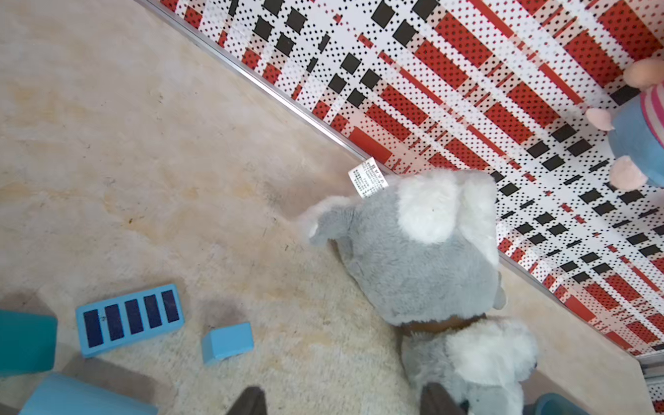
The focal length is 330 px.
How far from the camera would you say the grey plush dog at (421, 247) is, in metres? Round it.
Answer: I'd estimate 0.28m.
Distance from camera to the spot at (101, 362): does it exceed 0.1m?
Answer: yes
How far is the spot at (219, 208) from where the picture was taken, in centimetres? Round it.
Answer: About 31cm.
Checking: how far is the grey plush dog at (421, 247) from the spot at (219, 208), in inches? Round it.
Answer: ~7in
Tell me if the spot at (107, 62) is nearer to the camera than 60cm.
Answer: yes
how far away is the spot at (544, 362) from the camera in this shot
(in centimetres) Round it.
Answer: Around 45cm.
